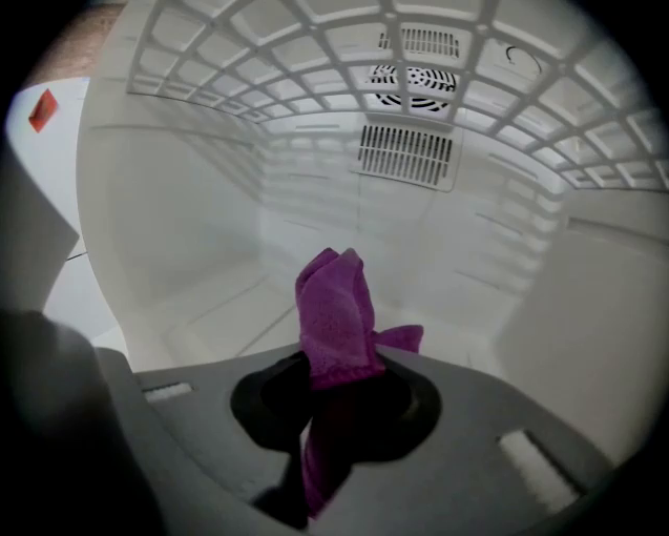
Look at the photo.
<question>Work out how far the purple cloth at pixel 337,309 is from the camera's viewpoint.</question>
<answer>roughly 0.092 m</answer>
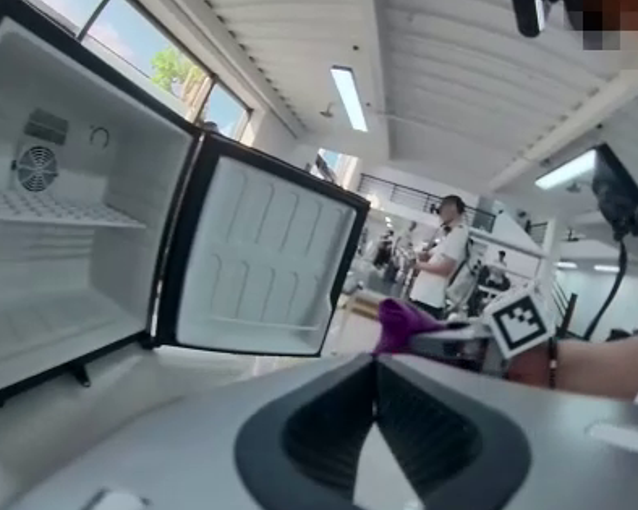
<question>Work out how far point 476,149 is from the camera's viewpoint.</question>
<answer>roughly 2.629 m</answer>
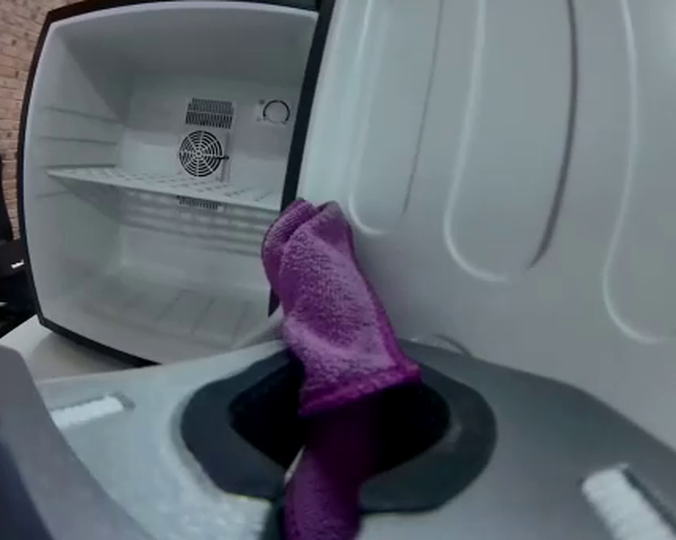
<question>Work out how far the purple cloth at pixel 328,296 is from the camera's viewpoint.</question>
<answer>roughly 0.094 m</answer>
